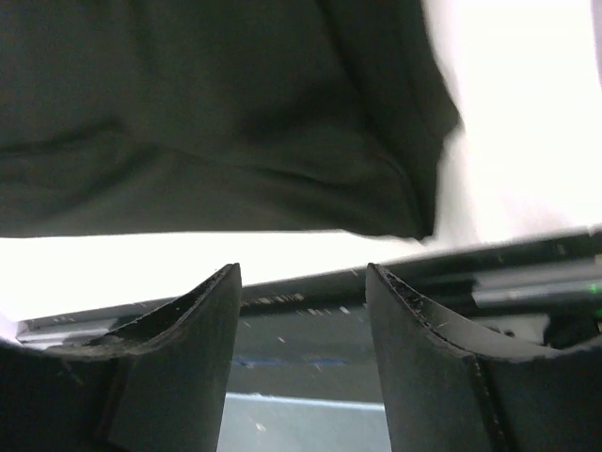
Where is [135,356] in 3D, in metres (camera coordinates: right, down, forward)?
(-0.027, 0.022, 0.058)

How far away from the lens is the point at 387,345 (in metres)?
0.110

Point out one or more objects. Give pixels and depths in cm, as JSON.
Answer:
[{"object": "dark rail", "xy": [310, 315], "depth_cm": 32.8}]

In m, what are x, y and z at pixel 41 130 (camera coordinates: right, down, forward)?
(-0.239, -0.084, 0.326)

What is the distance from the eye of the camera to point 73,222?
15.75 inches

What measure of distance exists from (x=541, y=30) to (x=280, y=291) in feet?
0.846

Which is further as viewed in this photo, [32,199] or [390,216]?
[32,199]

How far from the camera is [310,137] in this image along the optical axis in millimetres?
228

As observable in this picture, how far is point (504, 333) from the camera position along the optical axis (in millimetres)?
236

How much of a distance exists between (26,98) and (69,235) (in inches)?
6.70

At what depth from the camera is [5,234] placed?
47.1cm

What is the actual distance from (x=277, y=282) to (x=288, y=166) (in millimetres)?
121

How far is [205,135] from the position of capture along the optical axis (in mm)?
255

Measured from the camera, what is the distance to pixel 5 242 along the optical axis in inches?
20.07

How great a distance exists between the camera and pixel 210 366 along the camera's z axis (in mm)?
100

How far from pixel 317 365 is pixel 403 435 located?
0.281 m

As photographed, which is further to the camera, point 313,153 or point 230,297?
point 313,153

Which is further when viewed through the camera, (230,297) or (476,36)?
(476,36)
